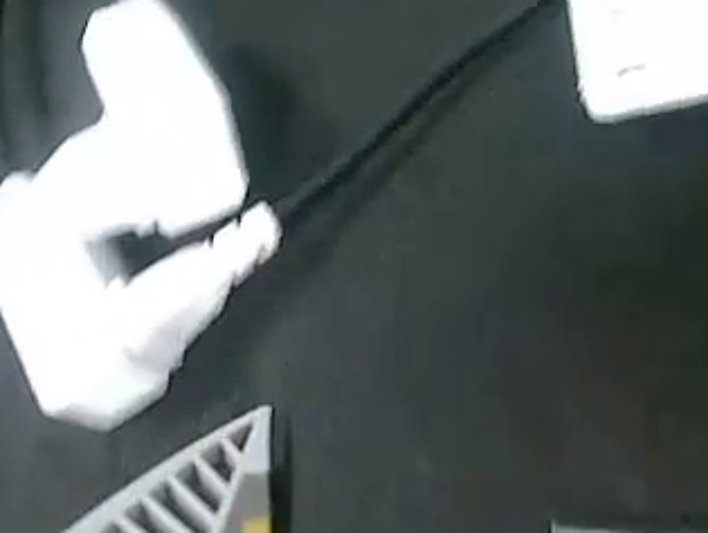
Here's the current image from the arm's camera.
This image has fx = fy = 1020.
Tell me how far into the scene the surface at <311, 484> sits, measured from the camera.
22.2 centimetres from the camera.
If you stretched a string from the surface at <311, 484> straight to the surface at <704, 374>, how long would it be?
About 8.5 centimetres.
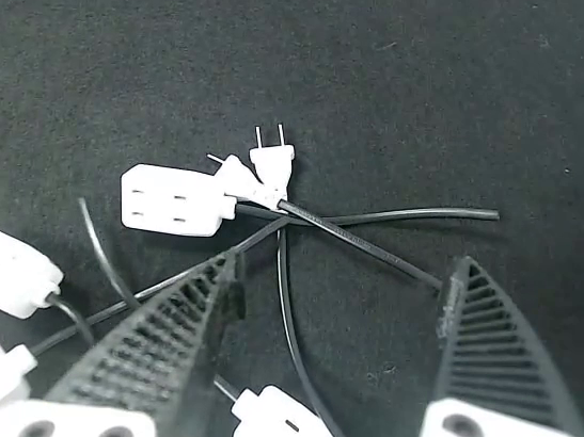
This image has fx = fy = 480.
Tell me how far into the scene the multi-outlet block at <173, 200> sits, measured from the camera.
23.6 centimetres from the camera.
If you stretched a string from the multi-outlet block at <173, 200> straight to the surface at <580, 264>, how long would it be?
About 19.5 centimetres.
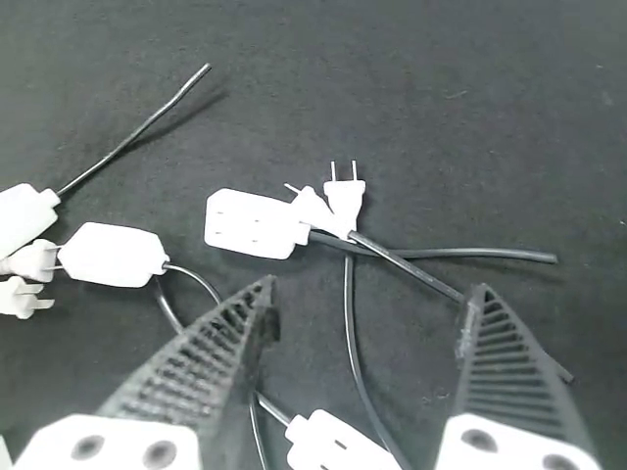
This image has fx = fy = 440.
Tell me how far into the scene the upturned plug at <343, 196> sits, measured from the camera.
25.7 centimetres from the camera.
If you stretched a string from the surface at <123, 51> straight to the upturned plug at <343, 196>, how long would it be?
About 20.7 centimetres.
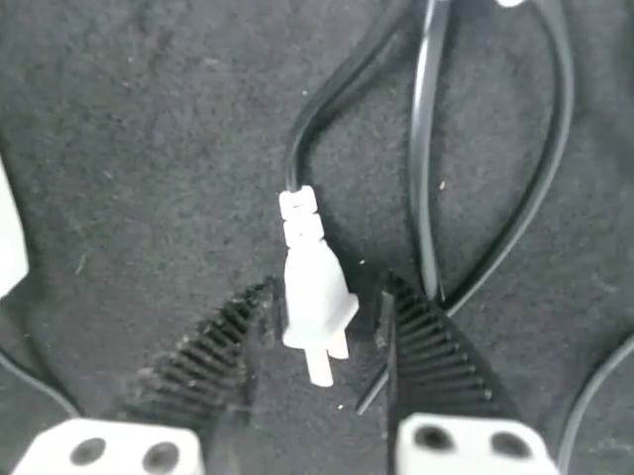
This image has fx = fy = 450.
Tell me how far into the scene the surface at <561, 233> sits, measured from the camera.
11.9 centimetres from the camera.
If you stretched a string from the surface at <561, 233> straight to the surface at <64, 323>, how long would it be?
About 14.7 centimetres.
